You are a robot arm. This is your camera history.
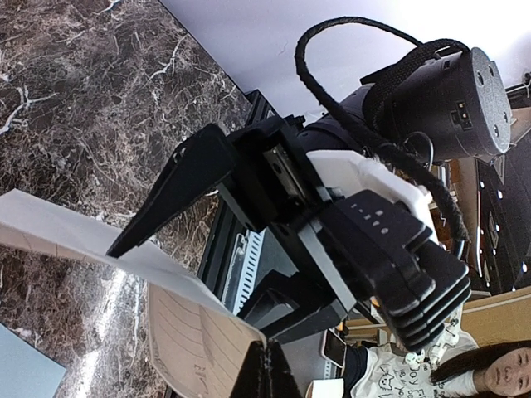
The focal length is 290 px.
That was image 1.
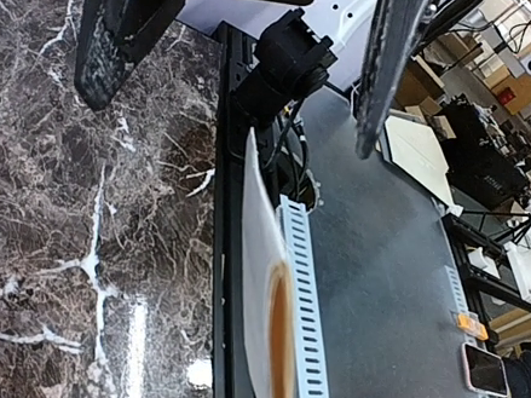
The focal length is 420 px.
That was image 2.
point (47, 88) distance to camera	360 mm
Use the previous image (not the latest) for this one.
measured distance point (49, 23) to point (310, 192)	434 mm
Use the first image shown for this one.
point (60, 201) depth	267 mm
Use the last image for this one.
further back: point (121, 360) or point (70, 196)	point (70, 196)
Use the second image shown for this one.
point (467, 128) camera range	3232 mm
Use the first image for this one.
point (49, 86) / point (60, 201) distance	153 mm
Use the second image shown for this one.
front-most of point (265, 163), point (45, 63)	point (45, 63)
